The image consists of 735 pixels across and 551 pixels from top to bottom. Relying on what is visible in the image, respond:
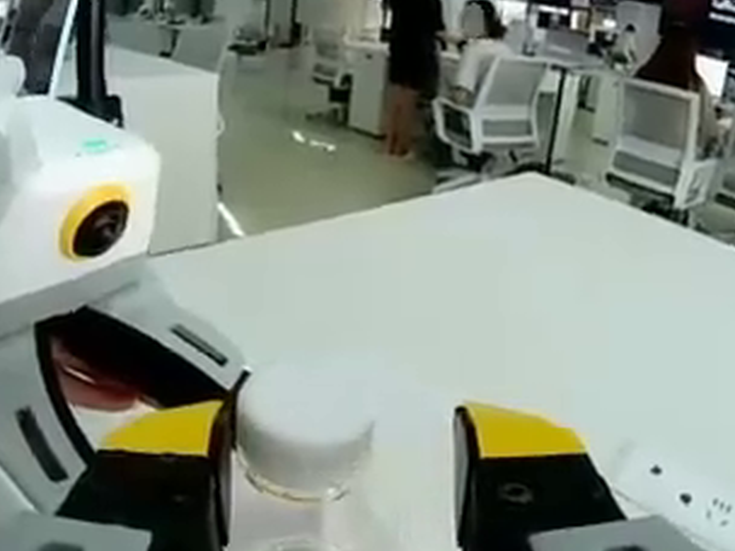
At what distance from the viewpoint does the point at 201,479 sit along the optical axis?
80mm

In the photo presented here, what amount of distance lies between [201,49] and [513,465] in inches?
110.73

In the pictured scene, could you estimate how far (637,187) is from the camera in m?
2.228

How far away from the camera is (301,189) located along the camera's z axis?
2.907 meters

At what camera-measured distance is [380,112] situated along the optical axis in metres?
3.920

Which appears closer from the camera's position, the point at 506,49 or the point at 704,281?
the point at 704,281

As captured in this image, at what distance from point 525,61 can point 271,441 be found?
2895mm

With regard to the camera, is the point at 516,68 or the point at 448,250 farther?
the point at 516,68

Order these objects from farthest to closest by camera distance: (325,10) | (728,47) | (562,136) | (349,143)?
(325,10)
(349,143)
(562,136)
(728,47)

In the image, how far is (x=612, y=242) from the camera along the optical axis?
67.1cm

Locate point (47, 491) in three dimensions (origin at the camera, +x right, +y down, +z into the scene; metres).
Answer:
(-0.093, 0.071, 0.123)

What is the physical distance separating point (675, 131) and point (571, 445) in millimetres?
2509

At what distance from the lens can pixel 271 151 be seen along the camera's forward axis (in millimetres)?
3544

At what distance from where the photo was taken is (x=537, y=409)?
1.202 ft

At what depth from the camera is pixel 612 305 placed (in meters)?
0.513

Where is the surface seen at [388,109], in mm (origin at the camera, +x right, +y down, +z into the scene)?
(163, -1230, 3671)

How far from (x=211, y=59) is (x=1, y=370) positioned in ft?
8.565

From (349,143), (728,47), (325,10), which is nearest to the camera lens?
(728,47)

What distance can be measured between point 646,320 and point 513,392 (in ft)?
0.696

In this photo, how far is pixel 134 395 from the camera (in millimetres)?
188

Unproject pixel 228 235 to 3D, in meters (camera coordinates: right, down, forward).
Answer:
(-0.643, -0.176, 2.309)

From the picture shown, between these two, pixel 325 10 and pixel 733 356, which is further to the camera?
pixel 325 10

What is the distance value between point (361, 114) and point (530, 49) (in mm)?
1555
